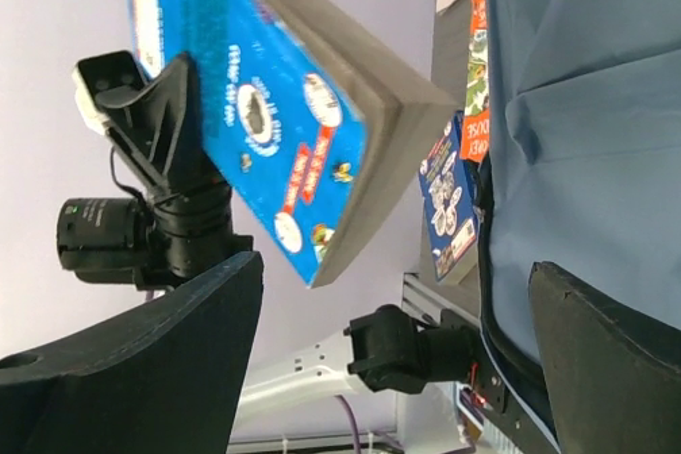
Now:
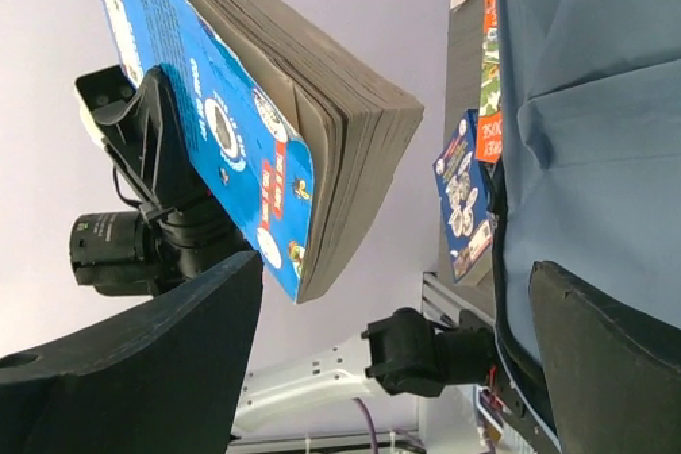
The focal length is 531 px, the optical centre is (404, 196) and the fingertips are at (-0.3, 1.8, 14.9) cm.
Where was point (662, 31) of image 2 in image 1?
[649, 27]
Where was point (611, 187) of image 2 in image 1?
[596, 180]
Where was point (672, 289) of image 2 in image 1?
[654, 280]
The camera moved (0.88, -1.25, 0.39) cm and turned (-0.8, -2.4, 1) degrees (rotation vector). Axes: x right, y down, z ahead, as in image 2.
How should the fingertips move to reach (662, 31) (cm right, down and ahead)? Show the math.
In image 1: (649, 27)
Lens distortion: small, but the point shifts too little to triangulate reliably
Depth by eye ≈ 27.2 cm
Right of the camera ≈ 13.4 cm
Down from the camera ≈ -8.5 cm
Offset = (right, down, depth) - fingertips = (13.4, -8.5, 27.2) - (-0.3, 1.8, 14.9) = (13.7, -10.3, 12.3) cm
If I closed now, would that point be between the fingertips? no
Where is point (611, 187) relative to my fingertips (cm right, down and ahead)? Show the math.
In image 1: (596, 180)
Lens distortion: small
With the camera's turn undone = (596, 180) rotated by (0.8, 2.4, -1) degrees = (621, 169)
Shift in y = 169 - 187 = -18 px
Pixels from centre = 169 - 196 = -27 px
Depth = (focal length * move down - pixels from centre * move ahead) / shift = (531 * (-1.25) - (-27) * 0.39) / (-18) = (-663.75 - (-10.53)) / (-18) = -653.22 / (-18) = 36.3 cm
Right of the camera = (x - centre x) * depth / focal length = (611 - 404) * 36.3 / 531 = 14.2 cm
Down from the camera = (y - centre y) * depth / focal length = (187 - 196) * 36.3 / 531 = -0.6 cm
Offset = (right, down, depth) - fingertips = (14.2, -0.6, 36.3) - (-0.3, 1.8, 14.9) = (14.5, -2.4, 21.4) cm
If I closed now, would that point be between the fingertips? no
